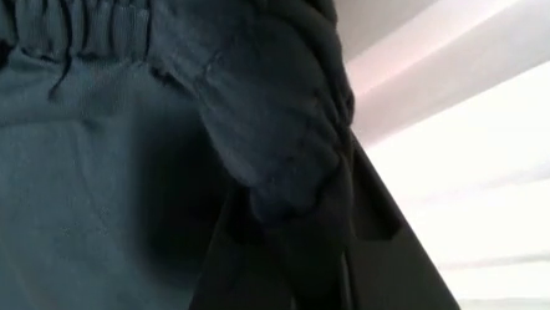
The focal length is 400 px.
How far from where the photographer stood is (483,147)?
0.668 m

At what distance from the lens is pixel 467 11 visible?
20.04 inches

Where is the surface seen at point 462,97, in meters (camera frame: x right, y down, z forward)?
(0.288, -0.089, 0.617)

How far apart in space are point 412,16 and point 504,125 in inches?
8.79

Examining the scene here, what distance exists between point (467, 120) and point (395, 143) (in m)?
0.154

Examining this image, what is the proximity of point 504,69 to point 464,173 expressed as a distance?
0.251 metres

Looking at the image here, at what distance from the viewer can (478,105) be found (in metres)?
0.607

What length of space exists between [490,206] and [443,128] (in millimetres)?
200

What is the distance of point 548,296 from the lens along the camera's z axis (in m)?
0.860

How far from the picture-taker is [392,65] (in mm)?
632

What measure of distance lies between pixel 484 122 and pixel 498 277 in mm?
457

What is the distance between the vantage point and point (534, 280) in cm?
84.7

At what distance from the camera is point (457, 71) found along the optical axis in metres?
0.587

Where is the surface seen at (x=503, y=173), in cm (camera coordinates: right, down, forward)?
(38.7, 3.1, 68.6)

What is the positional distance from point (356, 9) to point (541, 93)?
0.275 meters

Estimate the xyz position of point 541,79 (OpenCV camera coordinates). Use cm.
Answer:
(33.8, -9.6, 50.5)

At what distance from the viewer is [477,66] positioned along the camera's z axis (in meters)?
0.563

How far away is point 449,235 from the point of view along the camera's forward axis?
0.896 metres
